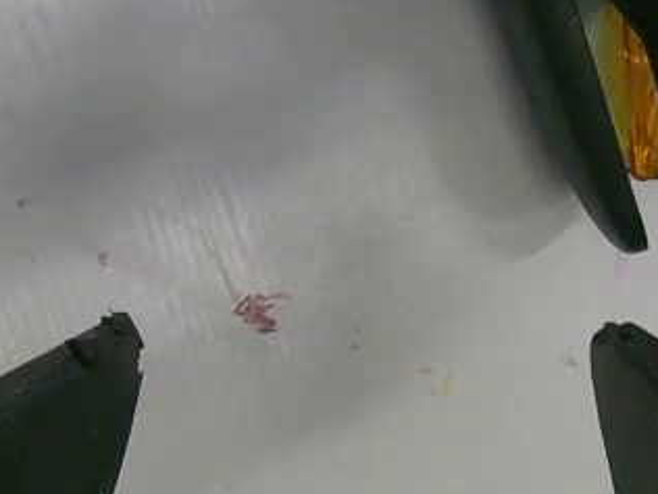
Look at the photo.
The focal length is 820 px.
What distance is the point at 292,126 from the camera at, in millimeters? 247
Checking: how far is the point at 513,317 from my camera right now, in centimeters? 30.2
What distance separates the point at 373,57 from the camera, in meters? 0.255
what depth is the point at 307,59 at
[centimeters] 24.5
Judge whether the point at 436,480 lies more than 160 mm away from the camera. Yes.
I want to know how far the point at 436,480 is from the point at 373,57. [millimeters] 153
